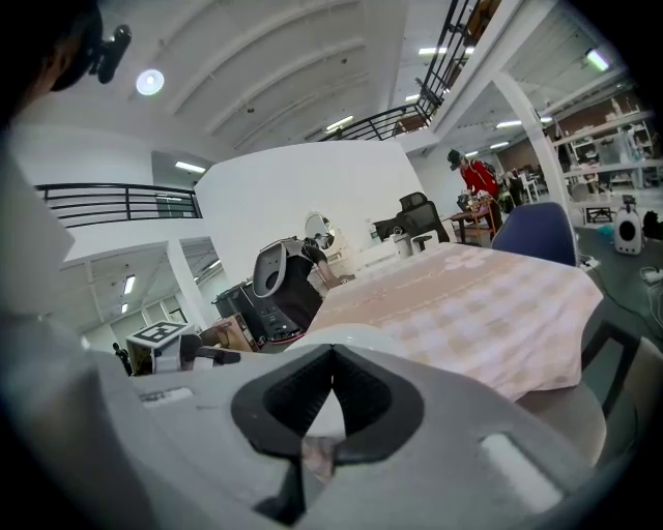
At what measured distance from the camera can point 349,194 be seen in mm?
2153

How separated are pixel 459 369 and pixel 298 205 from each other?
8.180ft

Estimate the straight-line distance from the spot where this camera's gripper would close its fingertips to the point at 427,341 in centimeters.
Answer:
23.2

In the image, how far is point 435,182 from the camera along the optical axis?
3619mm

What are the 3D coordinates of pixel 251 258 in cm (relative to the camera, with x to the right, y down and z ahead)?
(-144.1, -12.2, 261.3)

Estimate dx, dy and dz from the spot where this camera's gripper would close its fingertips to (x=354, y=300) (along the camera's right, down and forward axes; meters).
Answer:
(0.090, 0.079, 0.461)

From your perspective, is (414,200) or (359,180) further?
(359,180)

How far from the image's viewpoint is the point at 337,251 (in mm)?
2288

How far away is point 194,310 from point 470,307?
126.38 inches

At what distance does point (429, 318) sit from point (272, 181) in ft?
9.027

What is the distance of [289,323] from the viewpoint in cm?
189.0

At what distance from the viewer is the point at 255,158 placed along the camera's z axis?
2262 millimetres

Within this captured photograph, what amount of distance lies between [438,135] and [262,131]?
541.1 cm

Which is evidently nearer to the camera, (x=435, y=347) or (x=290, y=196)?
(x=435, y=347)

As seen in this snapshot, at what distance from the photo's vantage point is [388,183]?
6.667 ft

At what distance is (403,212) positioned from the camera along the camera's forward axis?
157.5cm

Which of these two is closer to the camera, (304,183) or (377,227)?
(377,227)

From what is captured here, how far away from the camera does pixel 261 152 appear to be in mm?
2225

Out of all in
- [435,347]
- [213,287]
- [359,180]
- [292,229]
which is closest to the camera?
[435,347]

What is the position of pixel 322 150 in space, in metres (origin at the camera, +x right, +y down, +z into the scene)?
(-0.146, -1.754, 2.088)

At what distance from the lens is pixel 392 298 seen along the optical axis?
453 mm

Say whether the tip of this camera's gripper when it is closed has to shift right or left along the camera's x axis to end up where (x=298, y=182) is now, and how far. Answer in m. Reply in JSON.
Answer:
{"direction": "left", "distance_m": 0.509}

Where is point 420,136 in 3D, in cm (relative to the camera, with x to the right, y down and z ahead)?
(204.6, -301.3, 276.1)

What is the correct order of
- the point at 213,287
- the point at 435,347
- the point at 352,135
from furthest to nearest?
the point at 213,287, the point at 352,135, the point at 435,347

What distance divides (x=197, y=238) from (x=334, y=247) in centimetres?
274.8

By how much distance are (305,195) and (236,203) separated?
1326mm

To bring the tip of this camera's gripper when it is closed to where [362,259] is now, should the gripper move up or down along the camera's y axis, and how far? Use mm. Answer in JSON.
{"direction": "up", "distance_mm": 94}
